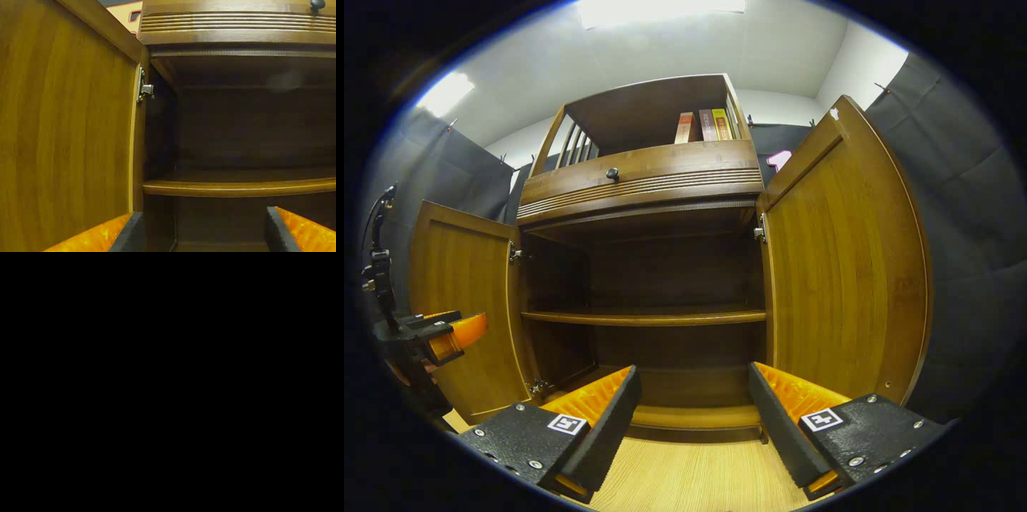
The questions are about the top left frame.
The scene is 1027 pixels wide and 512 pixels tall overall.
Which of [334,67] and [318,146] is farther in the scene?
[318,146]

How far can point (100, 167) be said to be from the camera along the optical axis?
0.883ft

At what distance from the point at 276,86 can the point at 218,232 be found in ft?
1.570

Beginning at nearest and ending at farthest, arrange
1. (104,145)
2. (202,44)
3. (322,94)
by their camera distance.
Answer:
(104,145), (202,44), (322,94)

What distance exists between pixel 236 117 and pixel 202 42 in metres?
0.353

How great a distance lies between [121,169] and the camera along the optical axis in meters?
0.316

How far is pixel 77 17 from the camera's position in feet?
0.678

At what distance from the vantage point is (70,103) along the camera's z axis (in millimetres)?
217

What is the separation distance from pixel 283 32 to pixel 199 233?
2.022 ft

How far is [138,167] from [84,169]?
0.116 meters

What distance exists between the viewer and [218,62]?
398 mm

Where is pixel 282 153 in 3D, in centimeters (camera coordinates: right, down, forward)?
(30.2, 8.9, 63.0)

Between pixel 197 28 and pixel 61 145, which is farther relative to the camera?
pixel 197 28

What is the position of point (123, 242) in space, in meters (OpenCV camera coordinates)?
(-0.024, 0.066, 0.116)

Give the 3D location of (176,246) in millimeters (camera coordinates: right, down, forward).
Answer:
(15, 388, 649)

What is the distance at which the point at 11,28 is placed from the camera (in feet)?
0.462

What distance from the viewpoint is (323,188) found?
285mm

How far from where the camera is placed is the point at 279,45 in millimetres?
321

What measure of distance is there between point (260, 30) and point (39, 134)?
318mm

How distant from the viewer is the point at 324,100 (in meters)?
0.596

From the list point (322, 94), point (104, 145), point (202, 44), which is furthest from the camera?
point (322, 94)

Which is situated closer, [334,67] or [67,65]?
[67,65]

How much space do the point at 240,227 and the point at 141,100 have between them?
1.726ft
